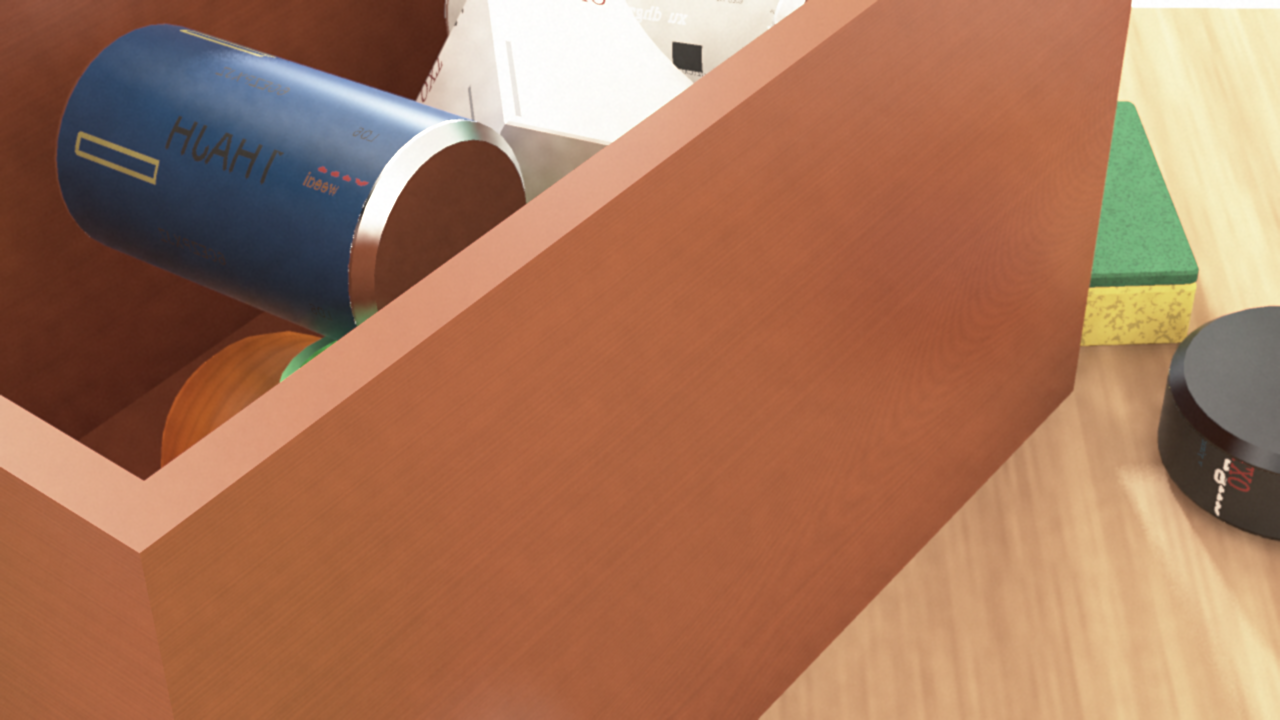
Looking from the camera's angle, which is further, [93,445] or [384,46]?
[384,46]

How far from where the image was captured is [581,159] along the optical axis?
631mm

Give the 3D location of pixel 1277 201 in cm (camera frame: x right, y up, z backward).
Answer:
(24.0, 6.0, -84.6)

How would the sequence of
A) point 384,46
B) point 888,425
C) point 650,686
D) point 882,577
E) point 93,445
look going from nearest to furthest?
point 650,686
point 888,425
point 882,577
point 93,445
point 384,46

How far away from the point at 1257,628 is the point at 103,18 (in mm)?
393

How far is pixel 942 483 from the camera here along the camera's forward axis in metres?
0.696

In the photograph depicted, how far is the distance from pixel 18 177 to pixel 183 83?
0.101 meters

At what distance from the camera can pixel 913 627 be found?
67.8cm

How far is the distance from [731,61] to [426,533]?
13.2 cm

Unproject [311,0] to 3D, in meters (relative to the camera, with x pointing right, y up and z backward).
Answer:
(-0.109, 0.120, -0.749)

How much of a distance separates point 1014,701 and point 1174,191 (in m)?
0.272

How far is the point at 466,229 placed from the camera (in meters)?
0.580

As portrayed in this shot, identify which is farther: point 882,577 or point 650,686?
point 882,577

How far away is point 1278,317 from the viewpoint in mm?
736

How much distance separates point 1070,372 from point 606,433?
0.286 meters

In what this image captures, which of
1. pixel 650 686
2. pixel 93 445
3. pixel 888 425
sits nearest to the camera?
pixel 650 686

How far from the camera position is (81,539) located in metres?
0.403

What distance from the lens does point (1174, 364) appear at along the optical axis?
72.2 centimetres

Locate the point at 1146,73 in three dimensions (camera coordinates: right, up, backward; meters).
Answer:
(0.206, 0.117, -0.915)

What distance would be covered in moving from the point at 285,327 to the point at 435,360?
35.5cm

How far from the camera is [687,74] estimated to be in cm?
65.9

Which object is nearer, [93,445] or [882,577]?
[882,577]

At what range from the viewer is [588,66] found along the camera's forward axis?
64.4 cm
